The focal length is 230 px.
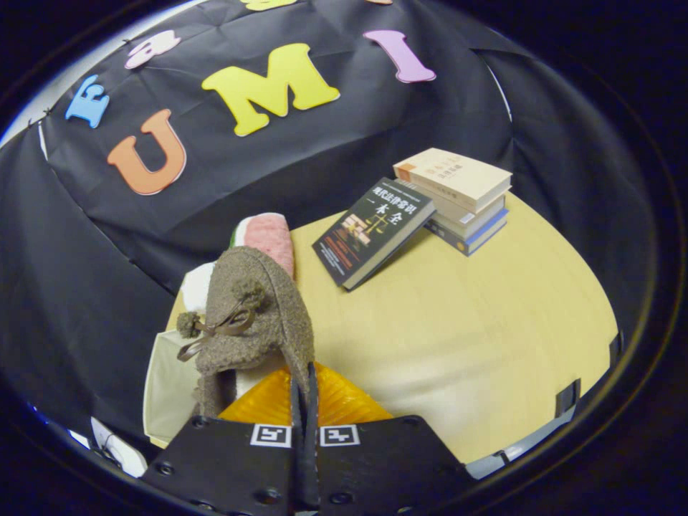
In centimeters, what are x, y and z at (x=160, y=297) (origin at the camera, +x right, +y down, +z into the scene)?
(-85.6, 21.6, 82.2)

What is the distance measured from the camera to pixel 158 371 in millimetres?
270

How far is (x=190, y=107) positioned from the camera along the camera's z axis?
0.435 meters

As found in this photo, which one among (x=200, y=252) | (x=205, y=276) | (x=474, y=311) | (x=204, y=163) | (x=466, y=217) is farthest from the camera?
(x=200, y=252)

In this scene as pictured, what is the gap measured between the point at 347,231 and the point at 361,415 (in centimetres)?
46.9

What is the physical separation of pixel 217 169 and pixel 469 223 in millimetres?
714

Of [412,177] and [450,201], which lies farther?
[412,177]

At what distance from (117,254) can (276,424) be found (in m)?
1.111

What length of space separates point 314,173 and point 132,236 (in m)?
0.819

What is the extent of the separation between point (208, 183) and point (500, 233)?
0.862 m

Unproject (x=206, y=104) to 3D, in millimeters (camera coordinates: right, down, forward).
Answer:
(-389, -548, 445)

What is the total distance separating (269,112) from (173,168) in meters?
0.381

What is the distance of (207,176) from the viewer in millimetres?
605

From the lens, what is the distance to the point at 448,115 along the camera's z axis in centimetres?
59.3

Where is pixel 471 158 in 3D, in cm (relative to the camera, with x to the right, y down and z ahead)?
(51.8, -44.3, 71.7)

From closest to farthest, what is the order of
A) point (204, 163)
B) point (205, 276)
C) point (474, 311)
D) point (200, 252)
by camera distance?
point (474, 311)
point (205, 276)
point (204, 163)
point (200, 252)

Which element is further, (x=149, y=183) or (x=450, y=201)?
(x=149, y=183)

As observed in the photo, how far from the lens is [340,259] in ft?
1.624

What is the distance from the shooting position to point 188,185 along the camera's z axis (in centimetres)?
60.4

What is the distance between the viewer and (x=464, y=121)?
61.0cm

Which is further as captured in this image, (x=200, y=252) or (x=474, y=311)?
(x=200, y=252)

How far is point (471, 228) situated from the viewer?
1.357 feet

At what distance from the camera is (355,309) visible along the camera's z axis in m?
0.451
